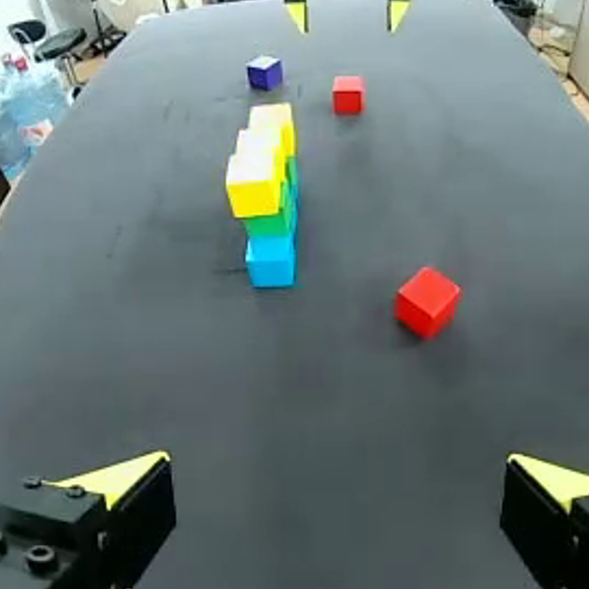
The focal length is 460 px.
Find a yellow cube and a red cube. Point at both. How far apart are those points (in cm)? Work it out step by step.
Yellow cube: pixel (255, 188), depth ≈ 28.1 cm
Red cube: pixel (429, 301), depth ≈ 29.1 cm
Gap in the image plane ≈ 13.2 cm
Depth gap = 29.1 − 28.1 = 1.0 cm
Total distance = √(gap in the image plane² + depth gap²) = √(13.2² + 1.0²) = 13.2 cm
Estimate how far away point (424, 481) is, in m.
0.249
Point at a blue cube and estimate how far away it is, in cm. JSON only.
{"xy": [264, 72], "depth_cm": 49.1}
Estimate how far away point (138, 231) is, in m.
0.382
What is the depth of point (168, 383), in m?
0.294
